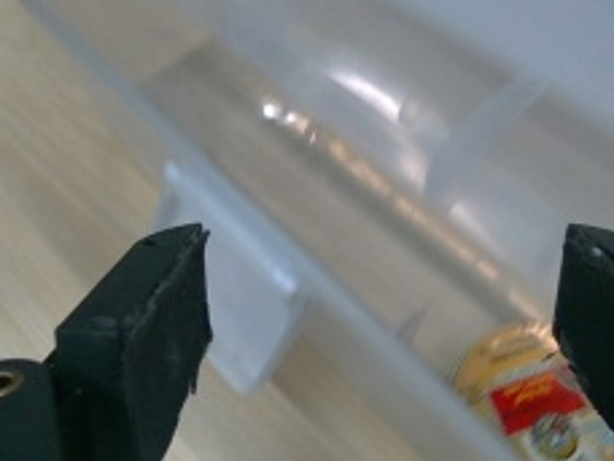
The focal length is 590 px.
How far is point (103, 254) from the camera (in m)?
0.285
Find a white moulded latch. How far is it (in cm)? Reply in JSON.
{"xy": [257, 297], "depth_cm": 18.6}
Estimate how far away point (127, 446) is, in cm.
7.0
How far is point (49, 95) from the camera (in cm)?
33.0
